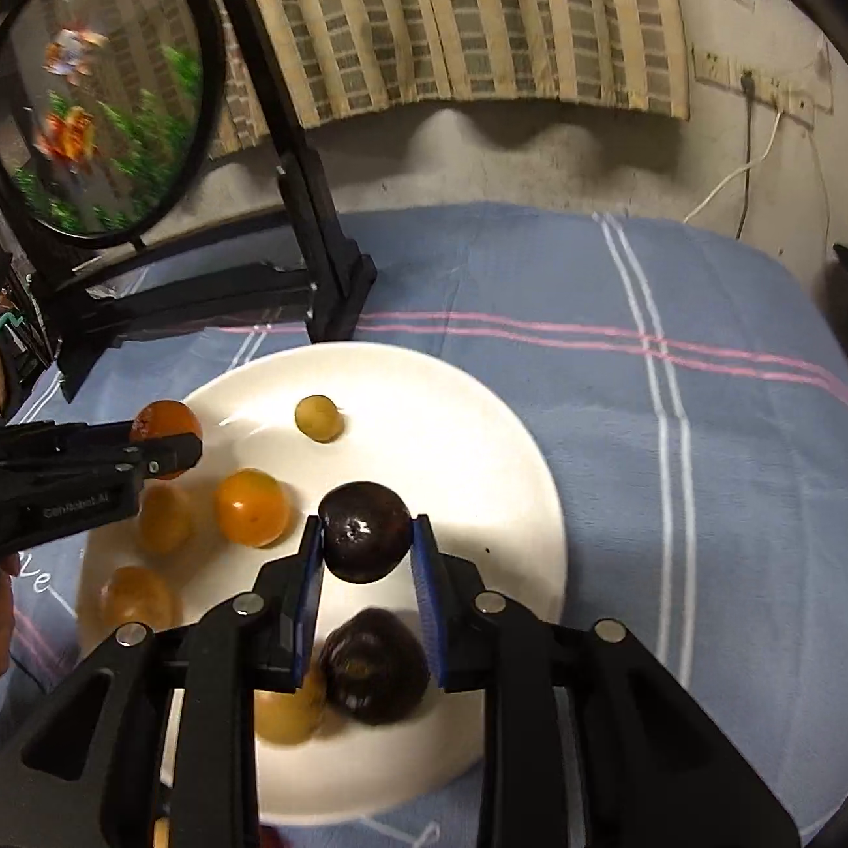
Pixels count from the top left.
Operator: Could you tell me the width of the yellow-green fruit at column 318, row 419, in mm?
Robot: 24 mm.
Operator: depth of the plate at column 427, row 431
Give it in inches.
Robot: 8.3 in.
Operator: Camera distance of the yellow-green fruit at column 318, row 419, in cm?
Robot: 22.3 cm.
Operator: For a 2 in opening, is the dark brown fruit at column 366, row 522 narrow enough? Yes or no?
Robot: Yes.
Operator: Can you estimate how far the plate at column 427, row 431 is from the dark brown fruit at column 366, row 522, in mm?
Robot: 105 mm.
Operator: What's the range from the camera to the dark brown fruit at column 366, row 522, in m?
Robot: 0.113 m.
